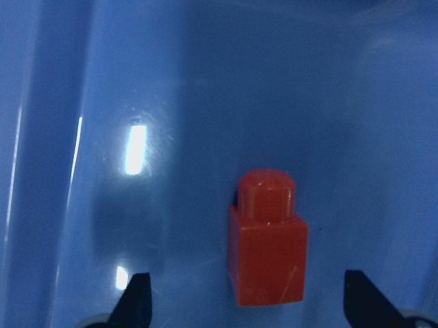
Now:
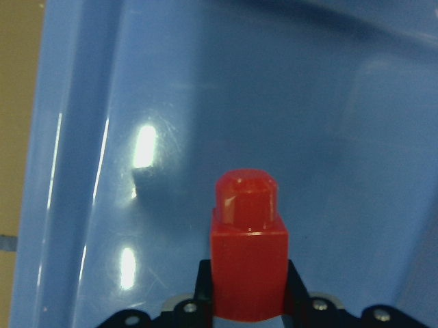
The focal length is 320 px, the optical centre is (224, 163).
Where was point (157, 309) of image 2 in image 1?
hidden
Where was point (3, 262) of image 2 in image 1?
out of view
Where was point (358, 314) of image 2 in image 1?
hidden
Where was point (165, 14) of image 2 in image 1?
out of view
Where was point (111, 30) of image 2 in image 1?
out of view
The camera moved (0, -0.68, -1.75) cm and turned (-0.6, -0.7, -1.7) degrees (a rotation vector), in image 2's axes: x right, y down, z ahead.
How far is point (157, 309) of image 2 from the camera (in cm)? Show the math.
Same point in image 1: hidden, so can't triangulate
Estimated depth ≈ 21.0 cm
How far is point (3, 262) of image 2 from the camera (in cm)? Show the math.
Same point in image 1: out of view, so can't triangulate
Estimated depth ≈ 18.3 cm
